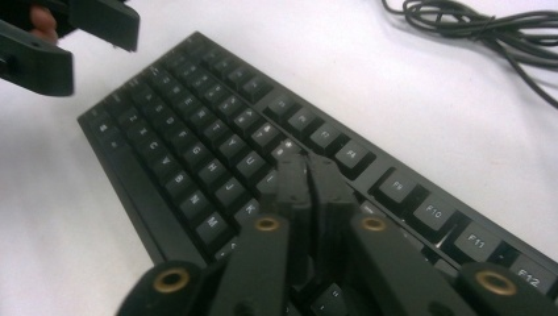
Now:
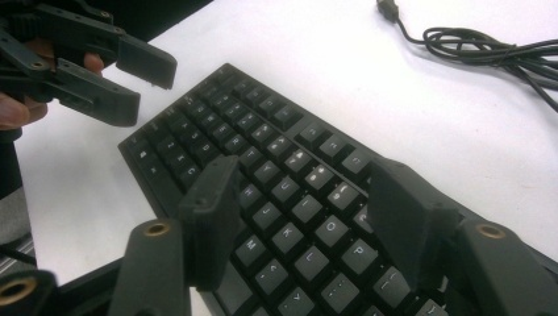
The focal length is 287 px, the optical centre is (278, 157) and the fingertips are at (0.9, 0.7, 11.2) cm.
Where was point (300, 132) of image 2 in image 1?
[269, 104]
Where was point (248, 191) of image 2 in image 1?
[211, 166]
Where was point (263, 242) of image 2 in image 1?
[226, 220]
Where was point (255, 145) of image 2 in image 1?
[222, 118]
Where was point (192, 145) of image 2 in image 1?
[156, 118]
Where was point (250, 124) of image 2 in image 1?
[218, 96]
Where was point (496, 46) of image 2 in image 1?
[475, 18]
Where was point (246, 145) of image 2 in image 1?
[213, 118]
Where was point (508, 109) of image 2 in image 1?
[483, 84]
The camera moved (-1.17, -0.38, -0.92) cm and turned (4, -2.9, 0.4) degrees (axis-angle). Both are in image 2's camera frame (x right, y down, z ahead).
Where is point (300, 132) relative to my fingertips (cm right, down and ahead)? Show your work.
Same point in image 1: (269, 104)
Lens distortion: small
Corrected for the turn = (269, 104) rotated by (-4, 2.9, -0.4) degrees = (283, 125)
Shift in x = 283 − 300 = -17 px
Pixels from centre = 283 − 278 = 5 px
Depth = (focal length × move right − pixels from centre × move ahead) ÷ shift = (287 × (-1.17) − 5 × (-0.92)) ÷ (-17) = (-335.79 − (-4.6)) ÷ (-17) = -331.19 ÷ (-17) = 19.5 cm
Right of the camera = (x − centre x) × depth ÷ focal length = (300 − 278) × 19.5 ÷ 287 = 1.5 cm
Down from the camera = (y − centre y) × depth ÷ focal length = (132 − 157) × 19.5 ÷ 287 = -1.7 cm
From the fingertips = (right, down, depth) − fingertips = (1.5, -1.7, 19.5) − (0.9, 0.7, 11.2) = (0.6, -2.4, 8.3) cm
Would closing now pinch that exact spot? no
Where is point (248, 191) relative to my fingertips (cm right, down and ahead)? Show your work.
Same point in image 1: (211, 166)
Lens distortion: small
Corrected for the turn = (211, 166) rotated by (-4, 2.9, -0.4) degrees = (226, 186)
Shift in x = 226 − 248 = -22 px
Pixels from centre = 226 − 278 = -52 px
Depth = (focal length × move right − pixels from centre × move ahead) ÷ shift = (287 × (-1.17) − (-52) × (-0.92)) ÷ (-22) = (-335.79 − 47.84) ÷ (-22) = -383.63 ÷ (-22) = 17.4 cm
Right of the camera = (x − centre x) × depth ÷ focal length = (248 − 278) × 17.4 ÷ 287 = -1.8 cm
Down from the camera = (y − centre y) × depth ÷ focal length = (191 − 157) × 17.4 ÷ 287 = 2.1 cm
From the fingertips = (right, down, depth) − fingertips = (-1.8, 2.1, 17.4) − (0.9, 0.7, 11.2) = (-2.7, 1.4, 6.2) cm
Would closing now pinch that exact spot? no
